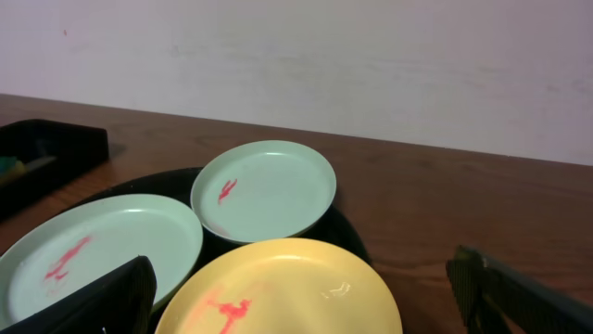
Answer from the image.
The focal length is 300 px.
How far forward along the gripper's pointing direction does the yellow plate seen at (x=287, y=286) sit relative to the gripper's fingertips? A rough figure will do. ~0.13 meters.
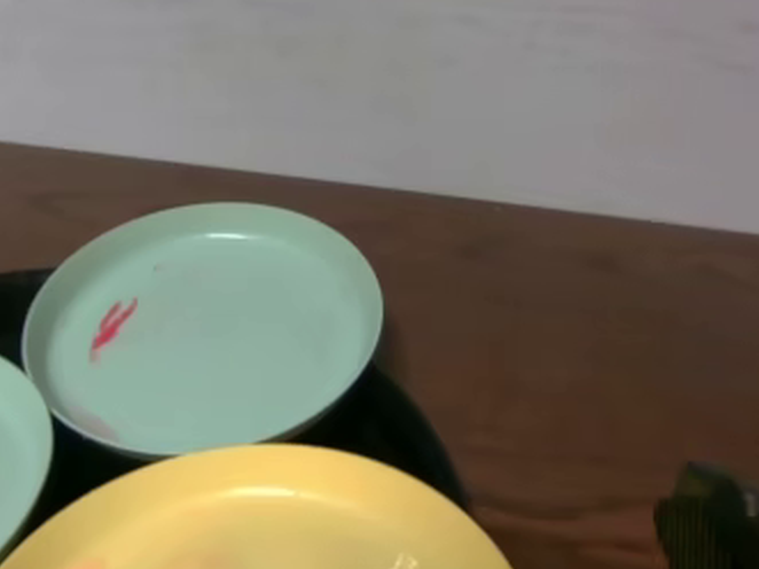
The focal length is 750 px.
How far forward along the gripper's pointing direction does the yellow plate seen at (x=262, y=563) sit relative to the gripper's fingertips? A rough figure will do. ~0.13 meters.
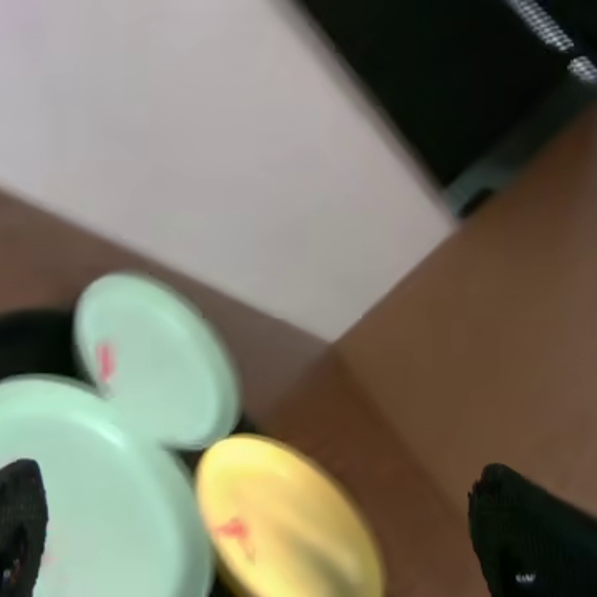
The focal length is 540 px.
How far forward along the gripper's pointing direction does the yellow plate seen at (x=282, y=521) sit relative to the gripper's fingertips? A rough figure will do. ~0.27 meters.
